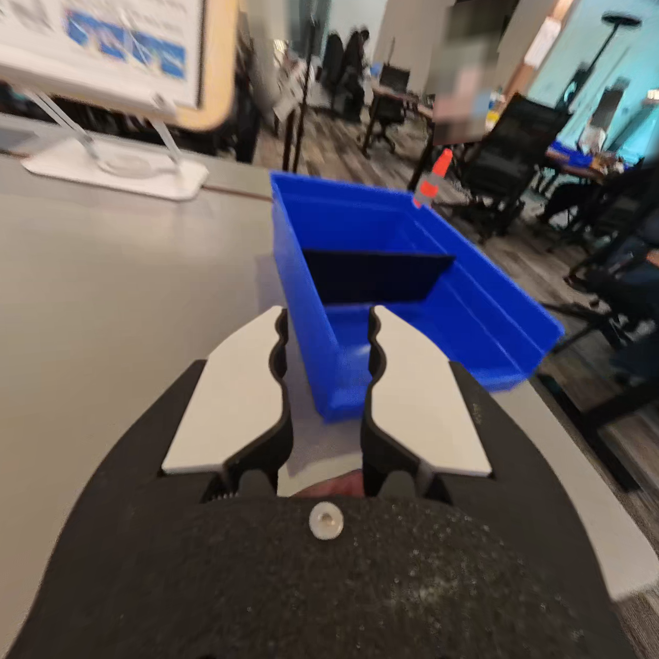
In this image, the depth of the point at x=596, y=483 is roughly 256 millimetres.
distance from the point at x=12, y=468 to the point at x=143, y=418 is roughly 185 millimetres
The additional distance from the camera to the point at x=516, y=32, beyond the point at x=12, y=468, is 3962 millimetres.
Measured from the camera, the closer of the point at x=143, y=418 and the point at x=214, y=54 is the point at x=143, y=418.
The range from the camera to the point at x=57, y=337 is 234 millimetres.
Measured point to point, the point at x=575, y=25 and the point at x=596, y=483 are 7166 millimetres apart.
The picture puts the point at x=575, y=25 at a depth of 4236 millimetres.
